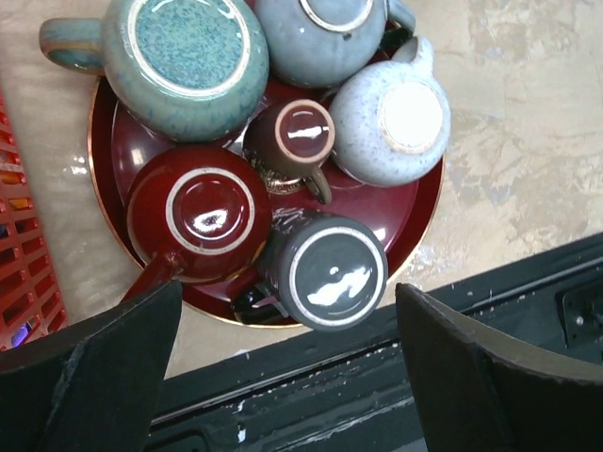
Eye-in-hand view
Against the dark red mug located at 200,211, is the red tray located at 32,308 down or up in the picture?
Answer:
Down
If the gripper fingers can only open to 4.1 cm, is the dark red mug too wide to fit between them? (Y/N)
Answer:
Y
In the picture, would the red tray located at 32,308 be moved right or left to get to the dark red mug?
Answer:
Right
